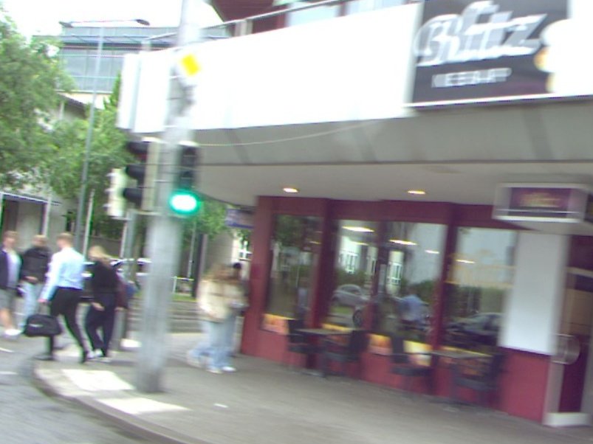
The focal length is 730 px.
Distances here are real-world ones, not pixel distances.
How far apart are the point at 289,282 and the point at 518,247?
5583mm

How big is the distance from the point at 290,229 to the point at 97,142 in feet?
65.1

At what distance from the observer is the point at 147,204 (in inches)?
371

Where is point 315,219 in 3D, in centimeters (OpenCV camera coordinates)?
(41, -5, 1458)

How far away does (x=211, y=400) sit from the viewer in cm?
936

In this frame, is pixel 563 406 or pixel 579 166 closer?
pixel 579 166

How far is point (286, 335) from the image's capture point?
13712 mm

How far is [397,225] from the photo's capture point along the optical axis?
13.2 metres

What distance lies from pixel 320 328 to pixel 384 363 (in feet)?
6.15

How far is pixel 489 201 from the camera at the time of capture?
10.3m

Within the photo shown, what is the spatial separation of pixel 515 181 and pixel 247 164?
161 inches

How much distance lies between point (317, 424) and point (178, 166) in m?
3.46

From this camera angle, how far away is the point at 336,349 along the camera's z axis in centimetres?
1287

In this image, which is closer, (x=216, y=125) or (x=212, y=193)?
(x=216, y=125)

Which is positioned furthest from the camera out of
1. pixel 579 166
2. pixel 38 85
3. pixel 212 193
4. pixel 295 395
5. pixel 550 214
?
pixel 38 85

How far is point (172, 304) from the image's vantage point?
9656 mm

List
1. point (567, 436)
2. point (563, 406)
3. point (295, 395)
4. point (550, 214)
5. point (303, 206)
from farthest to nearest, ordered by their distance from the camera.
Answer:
point (303, 206)
point (295, 395)
point (563, 406)
point (567, 436)
point (550, 214)

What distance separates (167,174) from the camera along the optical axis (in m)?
9.62

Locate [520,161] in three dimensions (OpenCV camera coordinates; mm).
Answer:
(2229, -609, 7179)

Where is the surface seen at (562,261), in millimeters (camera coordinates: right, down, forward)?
(3501, 457, 9271)

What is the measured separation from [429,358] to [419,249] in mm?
8207

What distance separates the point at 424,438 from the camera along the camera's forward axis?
25.3 feet
